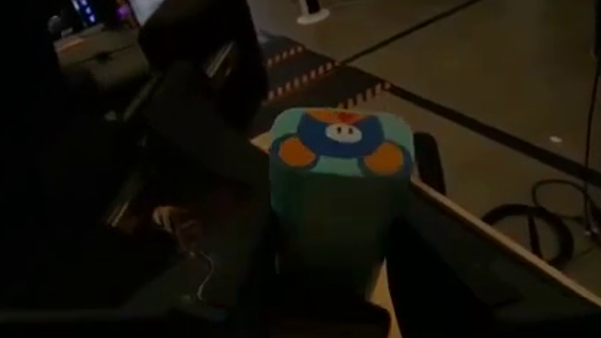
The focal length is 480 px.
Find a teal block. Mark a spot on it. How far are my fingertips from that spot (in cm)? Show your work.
Where the fingertips would meet: pixel (332, 211), depth ≈ 10.9 cm
Teal block: pixel (342, 150), depth ≈ 8.4 cm
Forward = object depth − fingertip depth = 8.4 − 10.9 = -2.5 cm
Right of the fingertips ≈ -0.1 cm
Down from the fingertips ≈ -1.5 cm
Distance = √(forward² + right² + down²) = √((-2.5)² + (-0.1)² + (-1.5)²) = 2.9 cm
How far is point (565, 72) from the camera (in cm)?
230.5
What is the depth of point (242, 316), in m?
0.067
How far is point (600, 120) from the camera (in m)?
1.795
